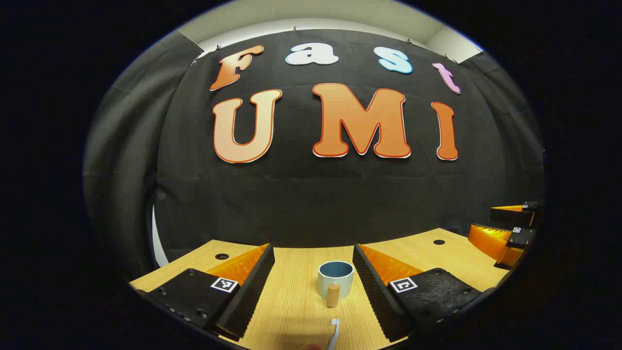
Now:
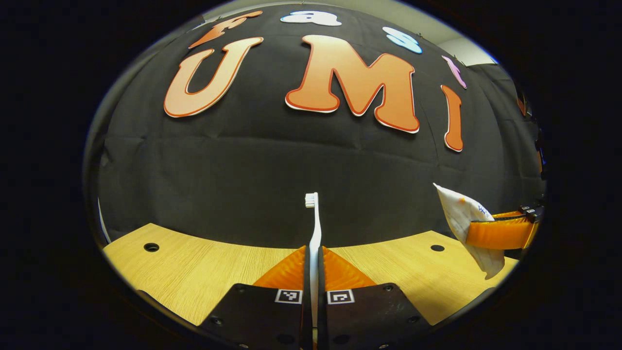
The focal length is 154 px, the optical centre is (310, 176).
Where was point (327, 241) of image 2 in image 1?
[354, 241]
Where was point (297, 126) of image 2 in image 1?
[322, 168]
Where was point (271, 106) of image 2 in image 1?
[303, 153]
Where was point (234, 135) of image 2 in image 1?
[281, 177]
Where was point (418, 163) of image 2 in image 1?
[417, 178]
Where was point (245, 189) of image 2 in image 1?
[294, 210]
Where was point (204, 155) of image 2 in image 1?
[262, 190]
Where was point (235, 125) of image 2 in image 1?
[281, 171]
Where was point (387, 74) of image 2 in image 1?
[381, 111]
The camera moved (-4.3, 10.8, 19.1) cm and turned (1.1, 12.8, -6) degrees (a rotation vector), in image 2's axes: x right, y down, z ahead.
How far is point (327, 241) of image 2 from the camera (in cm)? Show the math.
Match in image 1: (354, 241)
Lens distortion: too large to triangulate
Depth by eye ≈ 41.2 cm
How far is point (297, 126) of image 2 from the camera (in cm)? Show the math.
Match in image 1: (322, 168)
Lens distortion: too large to triangulate
Depth by eye ≈ 33.3 cm
